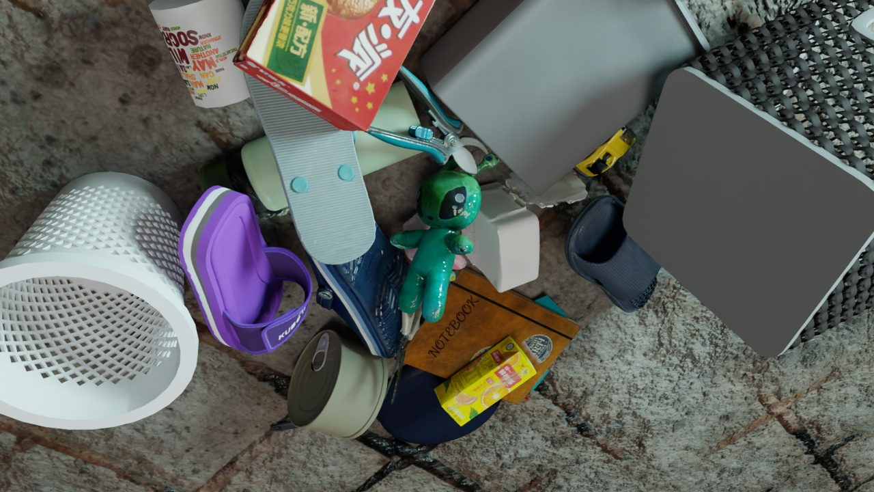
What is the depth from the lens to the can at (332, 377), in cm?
81.6
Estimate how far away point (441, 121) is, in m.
0.59
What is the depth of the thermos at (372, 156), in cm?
64.9
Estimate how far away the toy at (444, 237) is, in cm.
69.0
